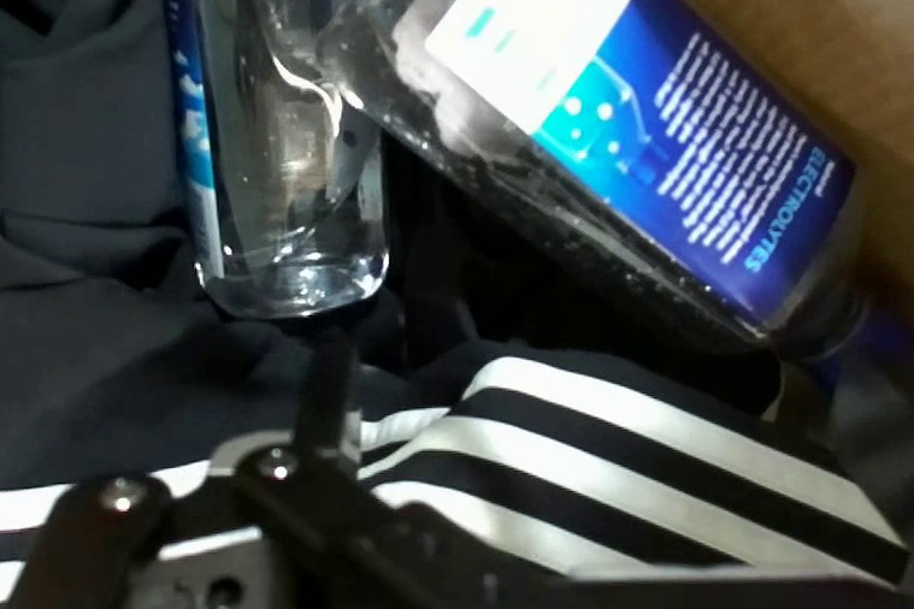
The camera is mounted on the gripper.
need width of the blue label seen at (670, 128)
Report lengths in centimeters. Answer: Around 4.7 cm, I'd say.
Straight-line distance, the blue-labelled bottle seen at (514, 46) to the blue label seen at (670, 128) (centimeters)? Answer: Roughly 4.0 cm.
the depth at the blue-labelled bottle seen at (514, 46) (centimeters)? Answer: I'd say 18.5 cm.
